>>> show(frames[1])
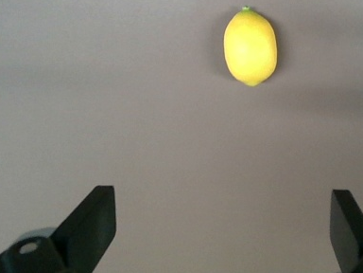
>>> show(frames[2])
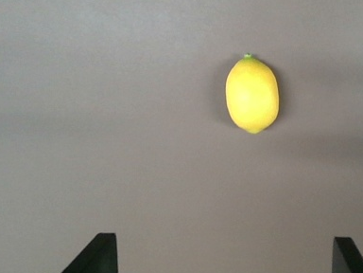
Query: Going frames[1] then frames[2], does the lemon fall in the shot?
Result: Yes
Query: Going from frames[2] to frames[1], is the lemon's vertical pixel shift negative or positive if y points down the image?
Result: Negative
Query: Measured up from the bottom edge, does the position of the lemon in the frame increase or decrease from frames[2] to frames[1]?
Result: Increase
